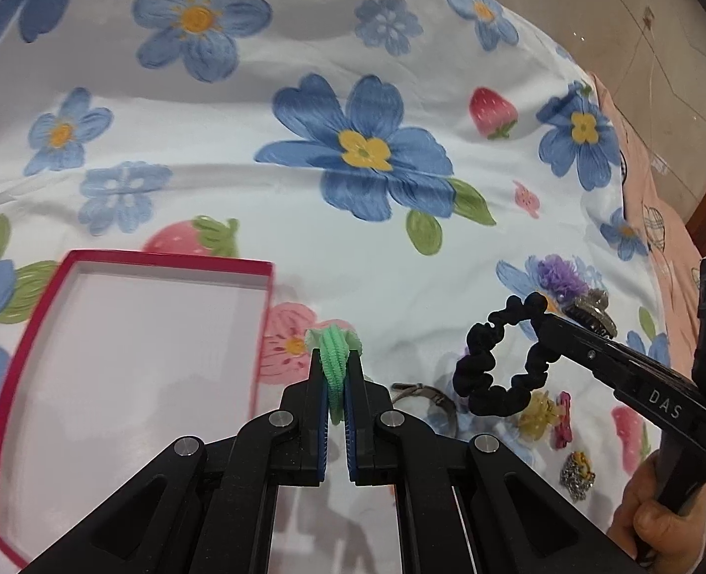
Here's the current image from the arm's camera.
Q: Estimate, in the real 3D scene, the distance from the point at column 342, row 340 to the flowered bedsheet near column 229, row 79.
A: 37.2 centimetres
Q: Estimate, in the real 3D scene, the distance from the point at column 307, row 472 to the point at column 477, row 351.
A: 14.2 centimetres
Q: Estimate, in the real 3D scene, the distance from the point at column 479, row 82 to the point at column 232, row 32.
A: 41.3 centimetres
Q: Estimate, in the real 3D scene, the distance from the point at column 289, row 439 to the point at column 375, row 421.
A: 2.3 centimetres
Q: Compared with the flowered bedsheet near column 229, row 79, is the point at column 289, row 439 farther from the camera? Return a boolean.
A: false
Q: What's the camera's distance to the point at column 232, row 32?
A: 26.5 centimetres
